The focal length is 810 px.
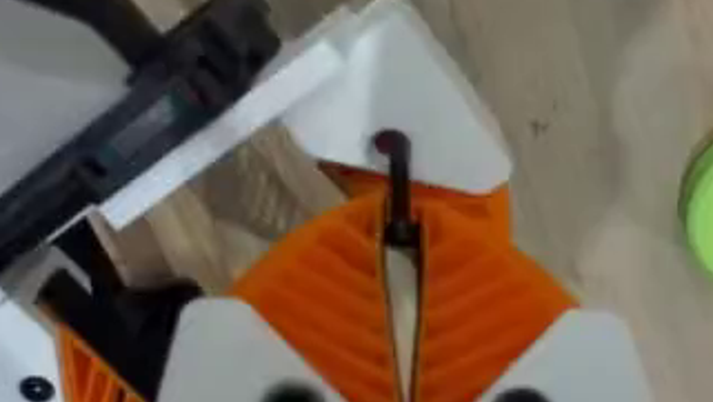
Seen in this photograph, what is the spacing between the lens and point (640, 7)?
1.141 ft

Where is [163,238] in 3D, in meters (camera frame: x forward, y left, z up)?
(0.441, 0.104, -0.020)

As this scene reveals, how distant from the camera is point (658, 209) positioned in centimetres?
39.0

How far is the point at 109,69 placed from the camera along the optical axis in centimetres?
18.6

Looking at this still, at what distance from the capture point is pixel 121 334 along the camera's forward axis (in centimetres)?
26.0

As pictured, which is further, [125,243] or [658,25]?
[125,243]

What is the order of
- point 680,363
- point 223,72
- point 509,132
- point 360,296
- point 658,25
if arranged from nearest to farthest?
point 360,296 < point 223,72 < point 658,25 < point 509,132 < point 680,363

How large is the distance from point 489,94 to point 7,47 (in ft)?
0.838

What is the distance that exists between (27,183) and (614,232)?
290mm

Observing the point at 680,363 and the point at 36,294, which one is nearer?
the point at 36,294

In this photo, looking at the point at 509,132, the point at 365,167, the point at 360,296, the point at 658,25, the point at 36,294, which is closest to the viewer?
the point at 360,296

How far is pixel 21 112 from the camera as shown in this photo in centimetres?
16.9

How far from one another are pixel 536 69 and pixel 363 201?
0.203 meters

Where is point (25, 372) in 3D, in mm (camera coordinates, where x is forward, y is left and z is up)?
(240, 96, -50)

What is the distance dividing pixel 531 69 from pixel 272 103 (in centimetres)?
20.9

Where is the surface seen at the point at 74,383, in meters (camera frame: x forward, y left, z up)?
(0.247, 0.084, -0.055)

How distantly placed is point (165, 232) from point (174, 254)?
0.046 ft

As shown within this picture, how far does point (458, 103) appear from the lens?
201 mm

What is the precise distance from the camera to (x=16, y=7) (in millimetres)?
166

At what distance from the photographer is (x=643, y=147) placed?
377 mm

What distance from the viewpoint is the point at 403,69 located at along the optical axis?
19.8cm

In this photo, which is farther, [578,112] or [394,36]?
[578,112]
